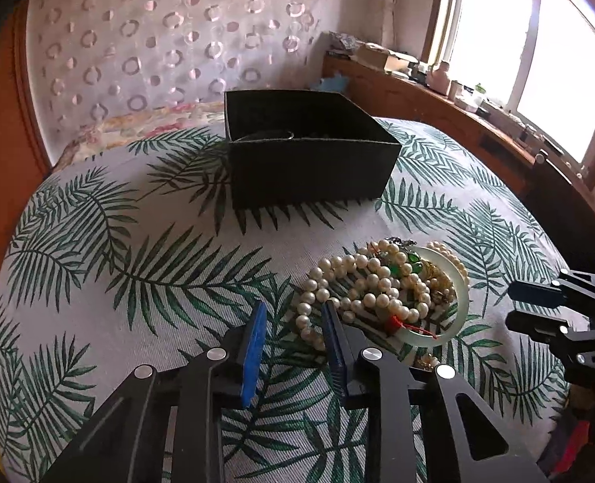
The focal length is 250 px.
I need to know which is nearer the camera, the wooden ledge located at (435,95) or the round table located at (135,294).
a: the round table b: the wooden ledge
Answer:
a
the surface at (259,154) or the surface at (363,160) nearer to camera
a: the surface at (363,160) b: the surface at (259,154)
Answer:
b
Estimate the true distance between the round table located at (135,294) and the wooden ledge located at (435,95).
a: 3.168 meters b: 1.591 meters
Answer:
b
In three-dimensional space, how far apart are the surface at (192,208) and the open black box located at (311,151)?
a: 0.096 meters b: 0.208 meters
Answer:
a
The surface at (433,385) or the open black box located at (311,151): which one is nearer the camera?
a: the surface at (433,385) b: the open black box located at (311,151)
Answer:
a
